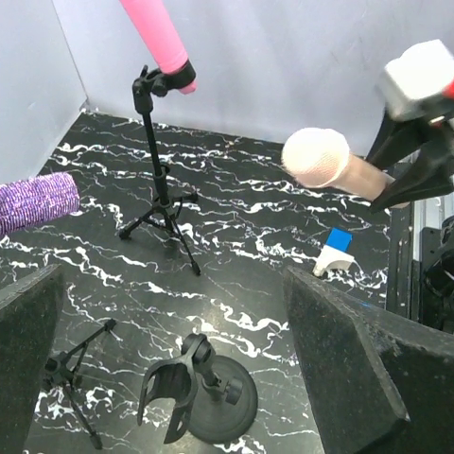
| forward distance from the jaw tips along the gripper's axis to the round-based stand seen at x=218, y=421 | 4 cm |
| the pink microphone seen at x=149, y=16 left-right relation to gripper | left |
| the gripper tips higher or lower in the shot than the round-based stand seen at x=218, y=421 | higher |
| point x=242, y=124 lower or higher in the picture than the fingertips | higher |
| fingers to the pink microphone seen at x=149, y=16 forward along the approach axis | 30 cm |
